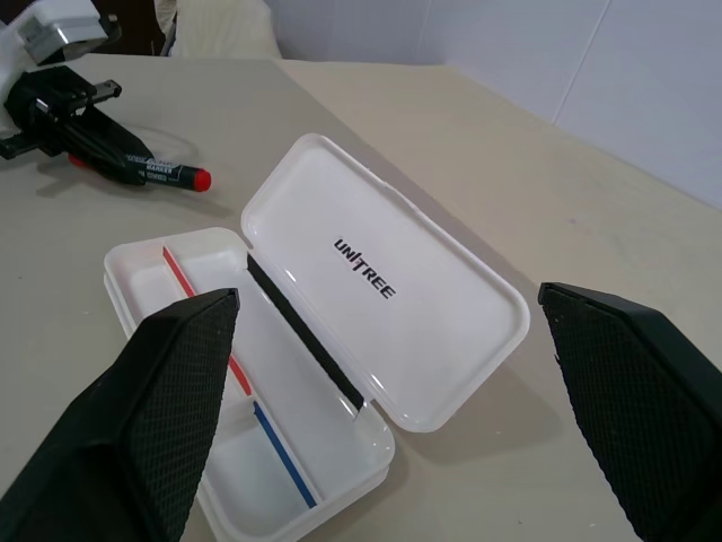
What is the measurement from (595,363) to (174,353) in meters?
0.07

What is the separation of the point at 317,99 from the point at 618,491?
625mm

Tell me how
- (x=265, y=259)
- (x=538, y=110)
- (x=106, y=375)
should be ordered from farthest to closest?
(x=538, y=110) → (x=265, y=259) → (x=106, y=375)

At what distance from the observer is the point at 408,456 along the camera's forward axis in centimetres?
22.2

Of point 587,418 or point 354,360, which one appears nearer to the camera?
point 587,418

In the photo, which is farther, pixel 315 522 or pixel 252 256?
pixel 252 256

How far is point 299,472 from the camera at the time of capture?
0.671 ft

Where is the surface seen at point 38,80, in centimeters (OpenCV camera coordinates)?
(-23.6, -14.2, 32.7)

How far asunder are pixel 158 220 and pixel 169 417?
0.996 feet

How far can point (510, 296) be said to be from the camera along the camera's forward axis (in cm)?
19.7

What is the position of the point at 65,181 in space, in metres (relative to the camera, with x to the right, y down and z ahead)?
(-0.229, -0.071, 0.349)

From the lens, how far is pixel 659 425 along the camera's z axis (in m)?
0.06

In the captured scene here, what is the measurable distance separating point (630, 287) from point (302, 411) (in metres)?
0.33

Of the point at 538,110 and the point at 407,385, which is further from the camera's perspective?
the point at 538,110

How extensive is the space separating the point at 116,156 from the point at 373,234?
235 millimetres

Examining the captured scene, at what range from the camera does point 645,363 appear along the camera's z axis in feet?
0.22

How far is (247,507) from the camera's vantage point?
0.613 ft

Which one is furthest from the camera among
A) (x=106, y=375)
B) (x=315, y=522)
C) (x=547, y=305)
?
(x=315, y=522)

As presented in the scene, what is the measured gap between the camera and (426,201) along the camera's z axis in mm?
463

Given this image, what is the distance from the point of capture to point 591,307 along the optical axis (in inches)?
3.20

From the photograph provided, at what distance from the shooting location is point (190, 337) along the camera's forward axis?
0.07 meters

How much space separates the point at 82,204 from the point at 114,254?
3.56 inches

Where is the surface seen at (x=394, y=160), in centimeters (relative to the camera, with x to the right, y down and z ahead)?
(4.6, -13.0, 52.4)
